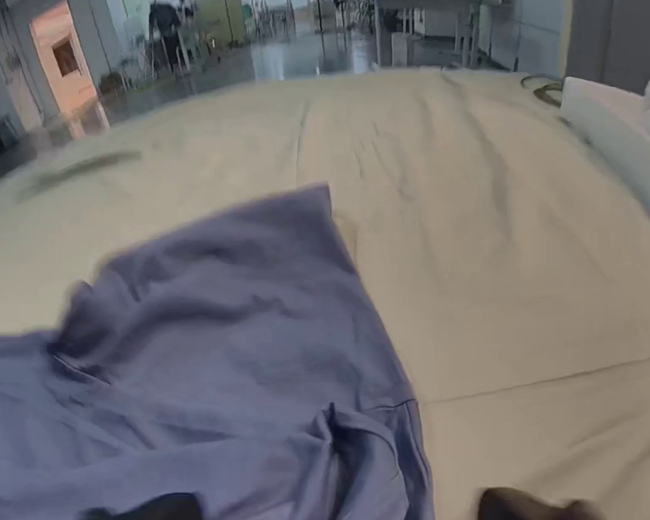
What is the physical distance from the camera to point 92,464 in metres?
0.17

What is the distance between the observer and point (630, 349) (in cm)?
15.2

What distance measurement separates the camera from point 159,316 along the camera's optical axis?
201mm

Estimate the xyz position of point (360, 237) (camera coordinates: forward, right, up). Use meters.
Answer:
(0.247, 0.025, 0.016)

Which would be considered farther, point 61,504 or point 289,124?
point 289,124

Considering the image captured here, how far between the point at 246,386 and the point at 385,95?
489 mm

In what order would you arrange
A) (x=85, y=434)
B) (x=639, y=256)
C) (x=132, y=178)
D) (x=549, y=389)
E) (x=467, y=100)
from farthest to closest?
(x=467, y=100), (x=132, y=178), (x=639, y=256), (x=85, y=434), (x=549, y=389)

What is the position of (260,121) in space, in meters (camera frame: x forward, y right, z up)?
(0.477, -0.090, 0.199)

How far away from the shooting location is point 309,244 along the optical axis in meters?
0.23

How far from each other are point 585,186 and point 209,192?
369mm

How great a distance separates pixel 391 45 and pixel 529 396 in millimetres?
3539

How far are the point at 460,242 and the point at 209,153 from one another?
1.035 ft

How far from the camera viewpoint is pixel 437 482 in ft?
0.40

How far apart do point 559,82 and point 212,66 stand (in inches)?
196.50

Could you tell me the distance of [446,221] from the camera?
25.2 centimetres

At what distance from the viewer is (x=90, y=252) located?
0.965 feet

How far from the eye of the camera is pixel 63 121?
4.69 m

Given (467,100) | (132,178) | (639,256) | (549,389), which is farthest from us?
(467,100)

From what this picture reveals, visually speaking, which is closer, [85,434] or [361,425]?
[361,425]

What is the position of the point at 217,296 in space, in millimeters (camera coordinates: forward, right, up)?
(206, -65, -20)

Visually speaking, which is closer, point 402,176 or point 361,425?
point 361,425

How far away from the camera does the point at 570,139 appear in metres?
0.38

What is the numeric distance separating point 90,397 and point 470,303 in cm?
26.8
